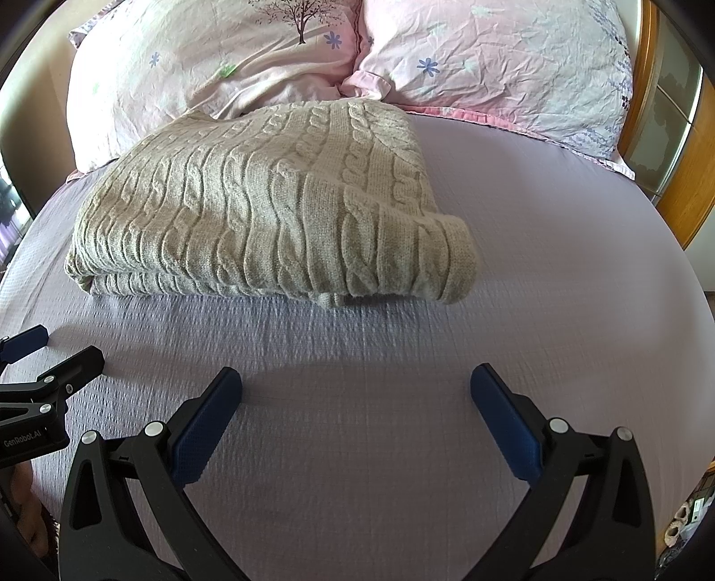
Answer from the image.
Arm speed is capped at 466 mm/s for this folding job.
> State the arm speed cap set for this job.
466 mm/s
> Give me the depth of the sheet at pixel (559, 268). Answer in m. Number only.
0.15
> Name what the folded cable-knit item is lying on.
The greyish-lilac bed sheet
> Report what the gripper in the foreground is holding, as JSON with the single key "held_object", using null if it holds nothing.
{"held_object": null}
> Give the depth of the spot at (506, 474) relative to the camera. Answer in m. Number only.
0.09
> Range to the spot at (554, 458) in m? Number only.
0.05
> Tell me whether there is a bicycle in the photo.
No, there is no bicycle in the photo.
